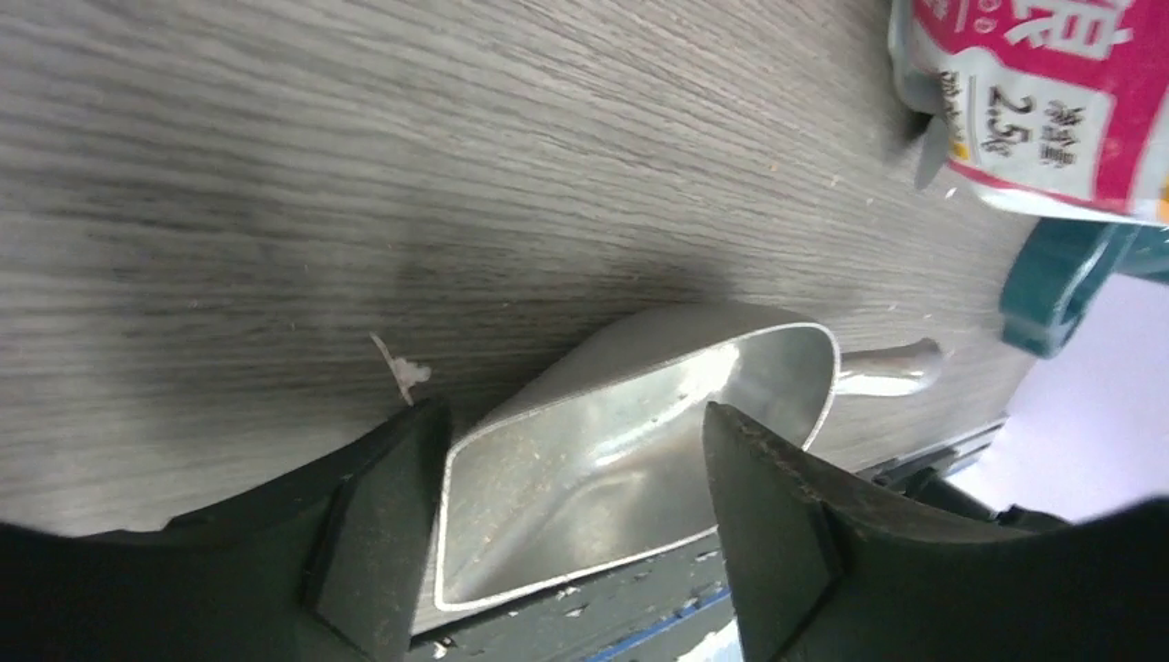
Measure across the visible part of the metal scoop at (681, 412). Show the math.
Real span ≈ 12.4 cm
Edges: (437, 577), (816, 323)
Span in the image = √((816 − 437)² + (577 − 323)²) = 456 px
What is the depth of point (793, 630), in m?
0.085
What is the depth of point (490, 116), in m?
0.119
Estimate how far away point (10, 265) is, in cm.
8.5
